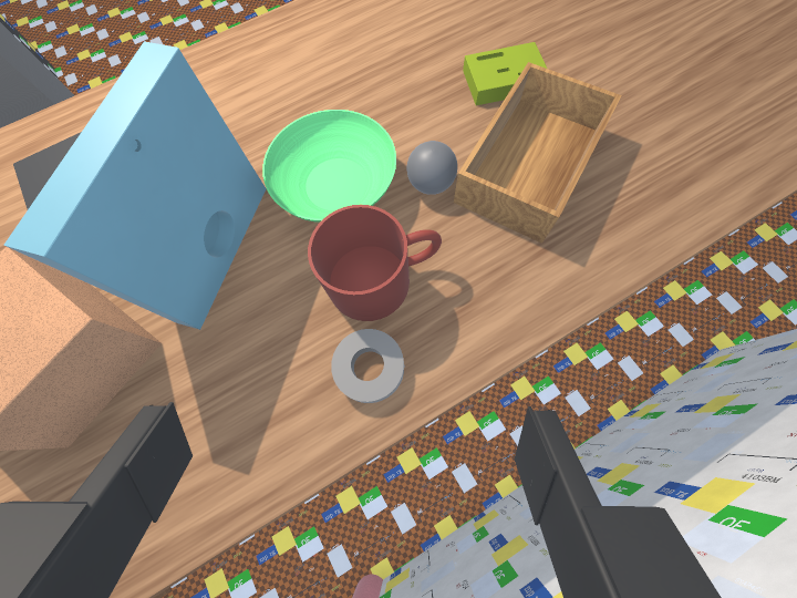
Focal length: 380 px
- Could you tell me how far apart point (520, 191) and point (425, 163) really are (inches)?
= 4.7
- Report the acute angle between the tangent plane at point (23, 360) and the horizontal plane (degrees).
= 0
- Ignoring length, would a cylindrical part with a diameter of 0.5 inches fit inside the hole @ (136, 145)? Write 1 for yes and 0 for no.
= 0
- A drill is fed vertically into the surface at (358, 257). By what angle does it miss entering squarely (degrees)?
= 0
